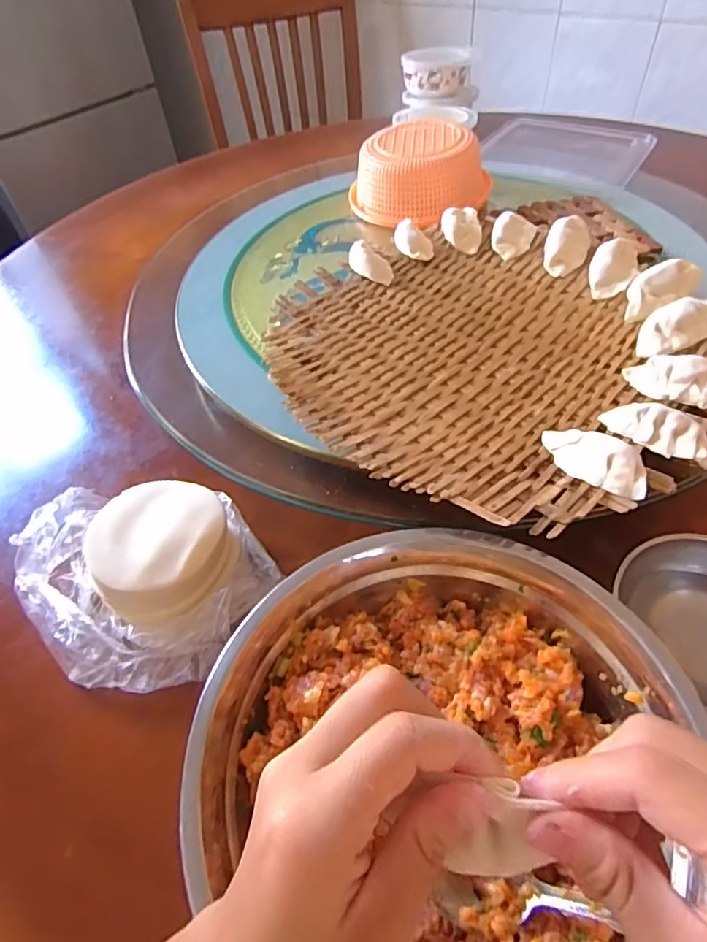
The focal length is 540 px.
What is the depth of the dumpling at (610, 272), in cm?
50.4
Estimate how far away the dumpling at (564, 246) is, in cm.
53.3
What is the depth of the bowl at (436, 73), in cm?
89.3
